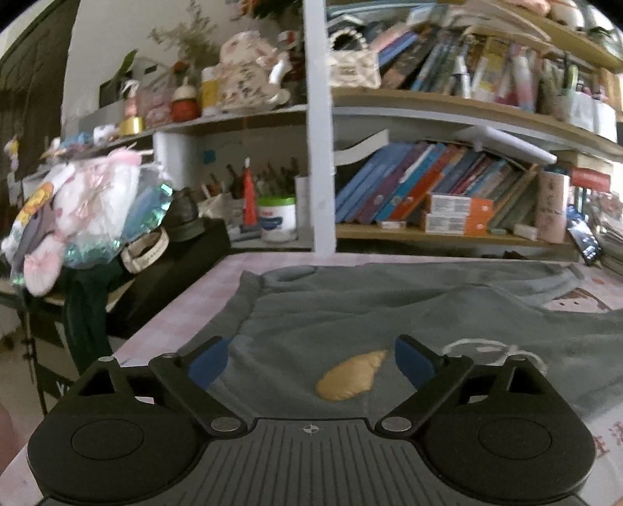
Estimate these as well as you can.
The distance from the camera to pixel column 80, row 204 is 13.4 inches.
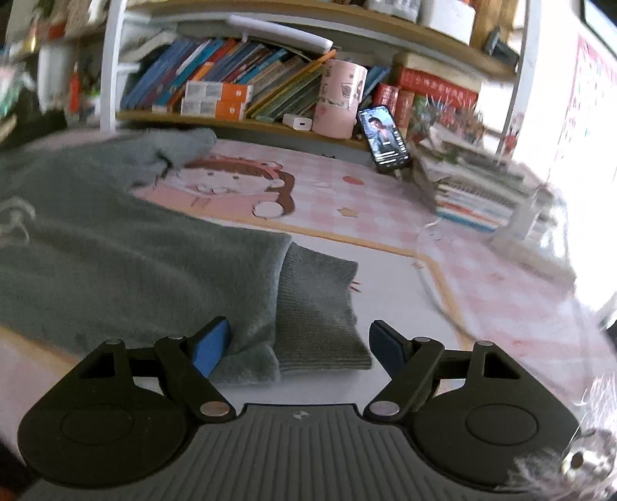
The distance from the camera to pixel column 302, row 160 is 19.5 inches.
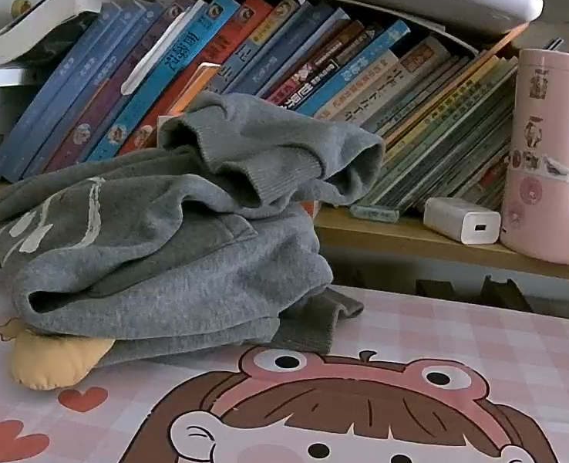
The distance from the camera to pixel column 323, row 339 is 12.8 inches.
